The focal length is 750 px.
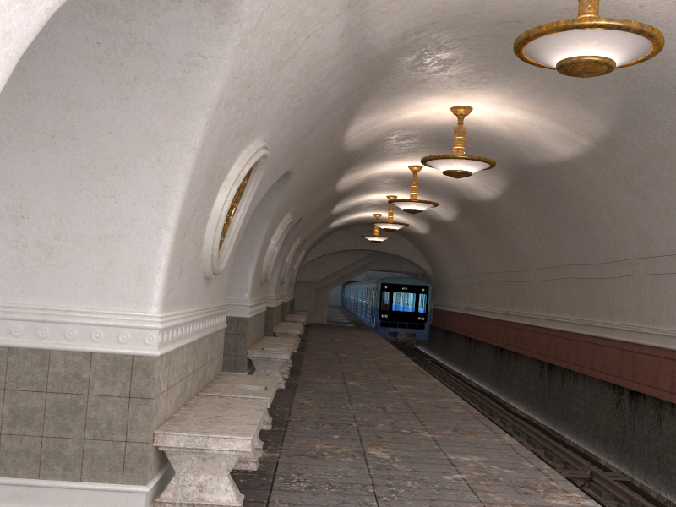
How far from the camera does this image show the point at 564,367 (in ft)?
45.5

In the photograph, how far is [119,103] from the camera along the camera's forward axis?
4276 millimetres

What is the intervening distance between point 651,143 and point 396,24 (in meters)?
3.87

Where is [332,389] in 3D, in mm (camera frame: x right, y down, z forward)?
(-80, 1976, 10925)

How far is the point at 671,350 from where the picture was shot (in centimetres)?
971

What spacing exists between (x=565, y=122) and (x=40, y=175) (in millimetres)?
6950

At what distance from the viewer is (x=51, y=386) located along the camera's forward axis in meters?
4.55

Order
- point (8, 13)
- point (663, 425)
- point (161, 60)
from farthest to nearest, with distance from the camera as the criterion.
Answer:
point (663, 425) → point (161, 60) → point (8, 13)

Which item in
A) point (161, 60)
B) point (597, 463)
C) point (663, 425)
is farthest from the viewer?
point (597, 463)

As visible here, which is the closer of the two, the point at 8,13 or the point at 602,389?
the point at 8,13

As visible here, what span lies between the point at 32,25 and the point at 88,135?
8.13 feet

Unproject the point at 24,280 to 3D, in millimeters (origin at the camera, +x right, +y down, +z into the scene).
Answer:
(-1912, 162, 4579)

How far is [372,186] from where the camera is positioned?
17.5 m

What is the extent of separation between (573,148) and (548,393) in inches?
255

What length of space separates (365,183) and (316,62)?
429 inches

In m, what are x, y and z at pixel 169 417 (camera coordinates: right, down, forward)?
(-1.15, 1.11, 5.12)

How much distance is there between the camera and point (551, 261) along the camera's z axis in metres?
14.3

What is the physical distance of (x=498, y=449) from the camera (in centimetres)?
733

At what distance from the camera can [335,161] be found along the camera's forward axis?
11663 mm

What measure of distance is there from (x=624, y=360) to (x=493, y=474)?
18.9ft

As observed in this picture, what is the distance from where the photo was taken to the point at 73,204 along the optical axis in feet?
15.0

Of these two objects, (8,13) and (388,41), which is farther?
(388,41)

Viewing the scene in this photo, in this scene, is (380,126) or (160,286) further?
(380,126)
